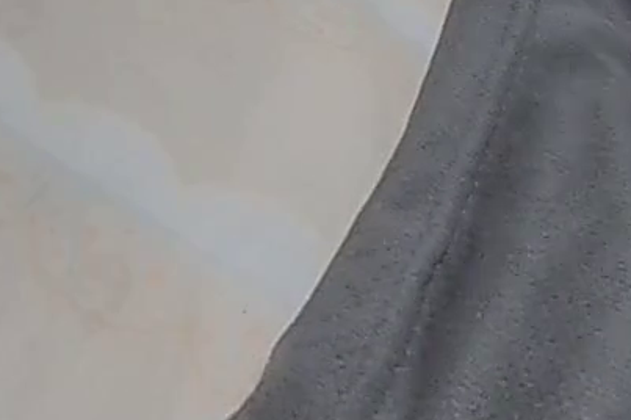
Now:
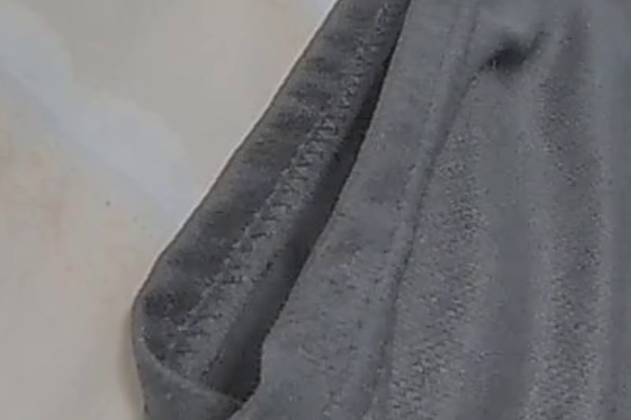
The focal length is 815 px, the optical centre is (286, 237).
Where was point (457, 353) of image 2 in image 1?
out of view
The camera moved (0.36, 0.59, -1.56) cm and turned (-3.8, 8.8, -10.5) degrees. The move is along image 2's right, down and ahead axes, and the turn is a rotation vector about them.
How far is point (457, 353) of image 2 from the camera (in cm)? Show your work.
Match in image 1: out of view, so can't triangulate
Depth ≈ 15.4 cm
